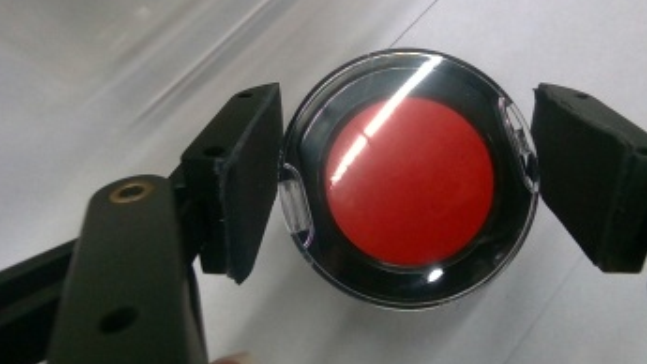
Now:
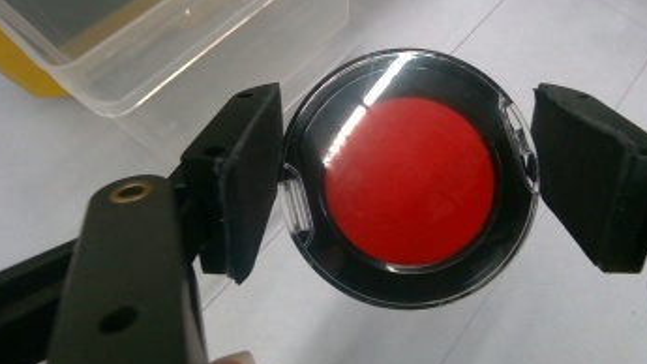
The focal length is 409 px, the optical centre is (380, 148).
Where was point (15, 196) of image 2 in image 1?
out of view
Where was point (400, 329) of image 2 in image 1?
[428, 335]
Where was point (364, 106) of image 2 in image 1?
moved
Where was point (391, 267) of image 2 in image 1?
moved
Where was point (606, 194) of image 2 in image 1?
on the gripper
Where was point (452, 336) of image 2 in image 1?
[505, 347]
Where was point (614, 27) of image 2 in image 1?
out of view
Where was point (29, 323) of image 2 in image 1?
on the gripper
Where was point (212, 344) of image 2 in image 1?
hidden
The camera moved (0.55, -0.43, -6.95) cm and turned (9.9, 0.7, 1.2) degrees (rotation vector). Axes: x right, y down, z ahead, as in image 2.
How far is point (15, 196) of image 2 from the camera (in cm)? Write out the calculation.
In image 1: out of view, so can't triangulate
Estimated depth ~ 19.3 cm
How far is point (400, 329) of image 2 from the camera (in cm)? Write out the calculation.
In image 1: (428, 335)
Lens distortion: small
With the camera's turn undone = (428, 335) rotated by (-9.9, -0.7, -1.2) degrees = (433, 427)
Parallax in y = 427 - 329 = 98 px
Pixels from centre = 427 - 148 = 279 px
Depth = (focal length * move down - pixels from centre * move ahead) / parallax = (409 * (-0.43) - 279 * (-6.95)) / 98 = (-175.87 - (-1939.05)) / 98 = 1763.18 / 98 = 18.0 cm
